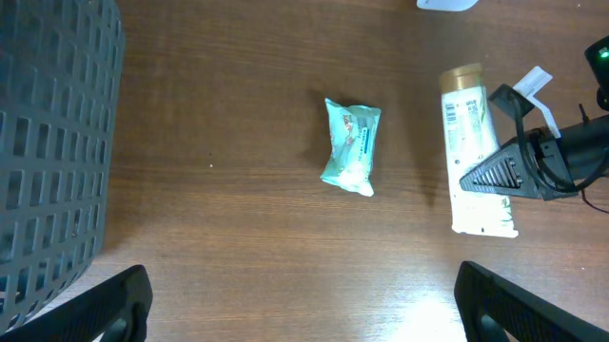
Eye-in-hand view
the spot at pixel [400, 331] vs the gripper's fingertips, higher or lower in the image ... lower
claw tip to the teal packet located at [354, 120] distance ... 12.9 in
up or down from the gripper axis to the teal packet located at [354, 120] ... down
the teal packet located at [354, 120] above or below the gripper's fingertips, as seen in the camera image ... above
